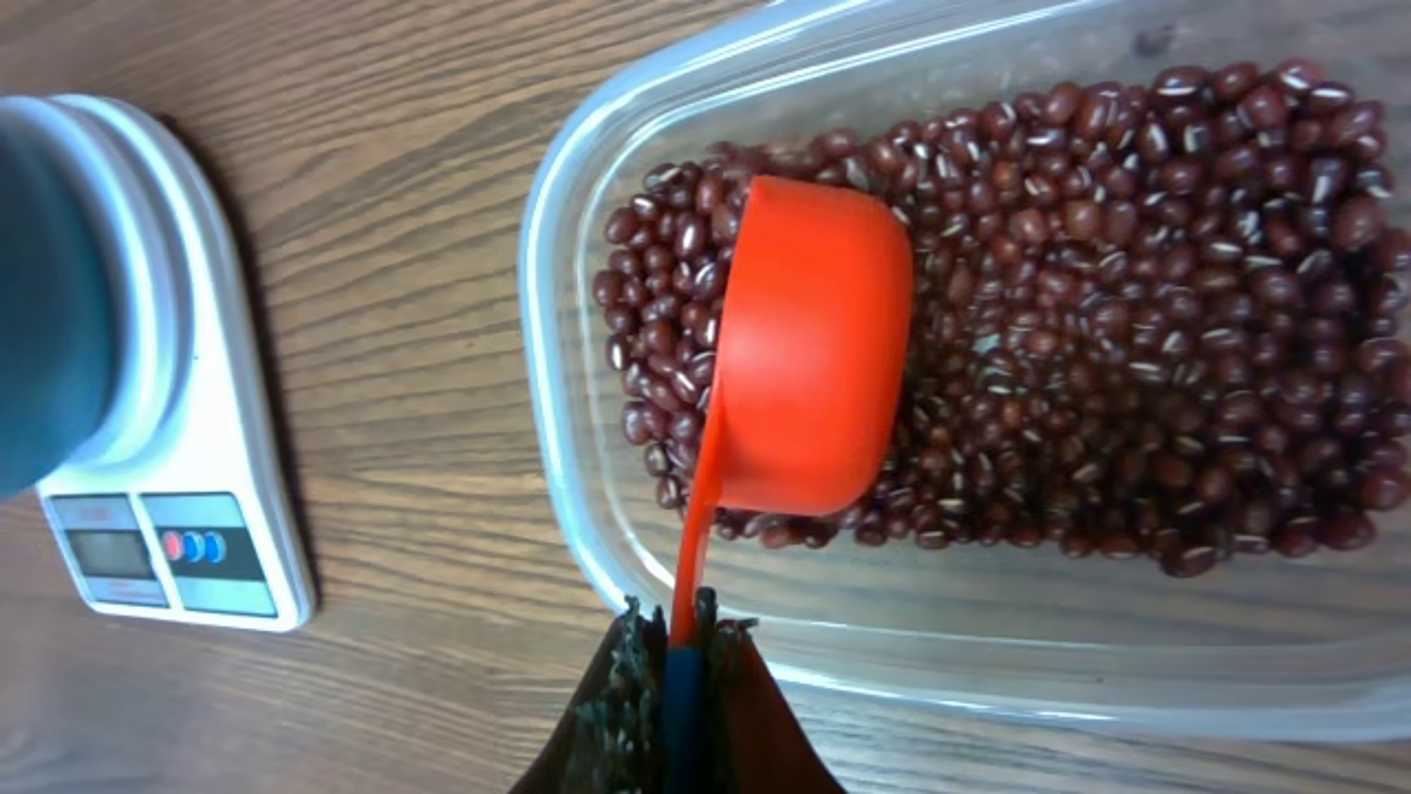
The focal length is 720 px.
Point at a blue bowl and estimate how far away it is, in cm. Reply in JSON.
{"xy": [56, 298], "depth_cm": 23.0}
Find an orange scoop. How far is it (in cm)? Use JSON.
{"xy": [810, 351], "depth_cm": 11.6}
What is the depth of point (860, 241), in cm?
12.2
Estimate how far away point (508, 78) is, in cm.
22.0
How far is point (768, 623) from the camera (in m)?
0.212
